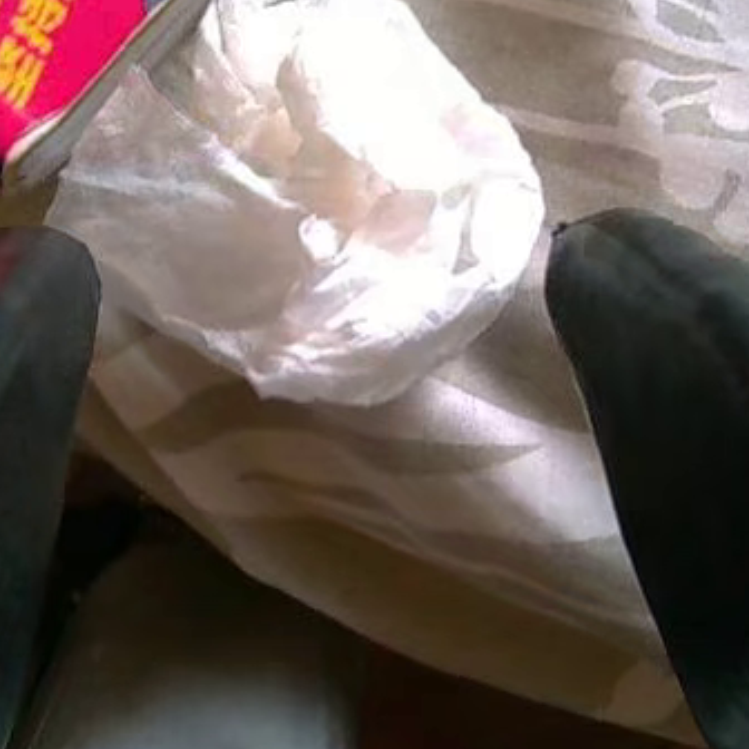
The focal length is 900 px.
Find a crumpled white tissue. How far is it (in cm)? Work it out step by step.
Position in the image: (317, 221)
Edges: (187, 49), (474, 336)
Apparent size = √((474 - 187)² + (336 - 49)²) = 406 px
Actual size ≈ 5.2 cm
Distance from the camera = focal length · actual size / apparent size = 900 · 5.2 / 406 = 11.5 cm
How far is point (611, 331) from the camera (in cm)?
8.8
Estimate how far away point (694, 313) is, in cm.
7.2
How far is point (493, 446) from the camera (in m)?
0.135
